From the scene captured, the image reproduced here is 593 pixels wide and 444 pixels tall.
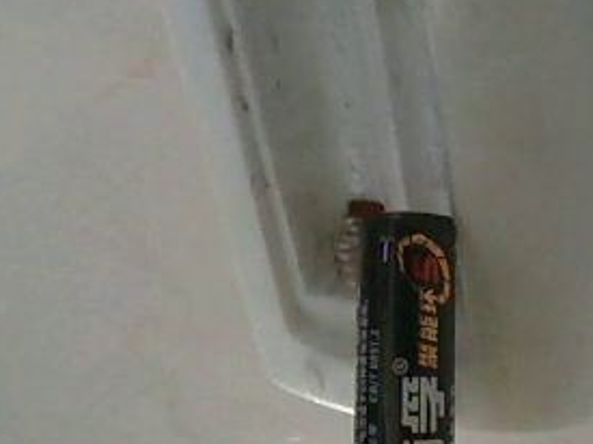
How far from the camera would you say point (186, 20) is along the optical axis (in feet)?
0.304

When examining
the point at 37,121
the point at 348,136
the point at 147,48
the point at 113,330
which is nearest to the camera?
the point at 348,136

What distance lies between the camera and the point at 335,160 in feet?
0.333

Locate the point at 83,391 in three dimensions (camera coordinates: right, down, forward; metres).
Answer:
(-0.046, 0.037, 0.190)

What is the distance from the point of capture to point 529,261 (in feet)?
0.287

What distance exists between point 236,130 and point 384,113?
0.055 ft

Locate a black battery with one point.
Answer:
[408,361]

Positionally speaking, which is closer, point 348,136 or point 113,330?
point 348,136

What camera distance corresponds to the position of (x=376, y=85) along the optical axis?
0.094m

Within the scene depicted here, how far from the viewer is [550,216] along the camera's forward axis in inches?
3.33

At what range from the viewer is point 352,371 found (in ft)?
0.348

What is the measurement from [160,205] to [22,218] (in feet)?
0.118

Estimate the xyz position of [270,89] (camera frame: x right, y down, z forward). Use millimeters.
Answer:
(-3, -14, 93)

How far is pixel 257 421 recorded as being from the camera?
164 millimetres

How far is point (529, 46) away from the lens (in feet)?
0.244

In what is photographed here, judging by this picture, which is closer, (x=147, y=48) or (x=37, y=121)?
(x=147, y=48)

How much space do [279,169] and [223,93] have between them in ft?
0.035

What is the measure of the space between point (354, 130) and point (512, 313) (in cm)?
2.8
